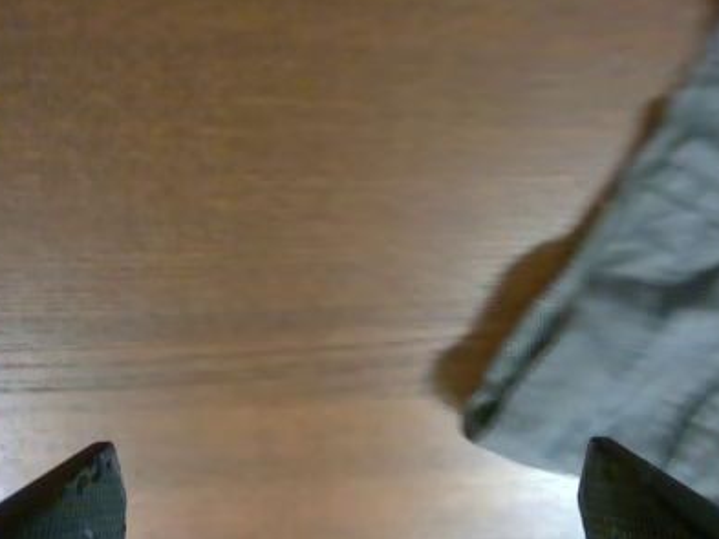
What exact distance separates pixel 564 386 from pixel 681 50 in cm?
14.5

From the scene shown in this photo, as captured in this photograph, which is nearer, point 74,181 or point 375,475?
point 74,181

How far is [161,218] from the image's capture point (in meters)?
0.222

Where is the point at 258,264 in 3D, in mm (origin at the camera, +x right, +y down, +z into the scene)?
(-40, -2, 235)

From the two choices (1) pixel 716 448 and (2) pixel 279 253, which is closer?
(2) pixel 279 253

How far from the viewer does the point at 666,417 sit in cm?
28.3

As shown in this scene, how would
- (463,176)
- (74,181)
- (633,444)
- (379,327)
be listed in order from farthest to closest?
(633,444) → (379,327) → (463,176) → (74,181)

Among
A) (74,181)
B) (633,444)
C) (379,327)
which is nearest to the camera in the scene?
(74,181)

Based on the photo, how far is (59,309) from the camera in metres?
0.230

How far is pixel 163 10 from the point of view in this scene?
0.637 feet

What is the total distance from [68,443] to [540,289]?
21.5cm

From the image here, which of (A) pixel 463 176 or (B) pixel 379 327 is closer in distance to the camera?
(A) pixel 463 176

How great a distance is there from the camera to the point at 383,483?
0.291 meters

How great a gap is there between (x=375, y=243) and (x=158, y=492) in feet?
0.503

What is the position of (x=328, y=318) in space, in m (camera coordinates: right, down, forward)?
(-0.013, 0.021, 0.249)

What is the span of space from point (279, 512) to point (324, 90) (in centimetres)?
19.9

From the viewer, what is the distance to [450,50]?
214 mm

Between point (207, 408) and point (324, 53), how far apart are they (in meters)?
0.155

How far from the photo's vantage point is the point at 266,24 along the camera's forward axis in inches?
7.90

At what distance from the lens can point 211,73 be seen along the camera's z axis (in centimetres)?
20.4

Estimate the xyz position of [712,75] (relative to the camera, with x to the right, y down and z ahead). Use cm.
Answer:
(14.0, -7.7, 23.4)

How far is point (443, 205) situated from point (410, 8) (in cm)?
7.5

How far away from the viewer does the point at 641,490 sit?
76mm
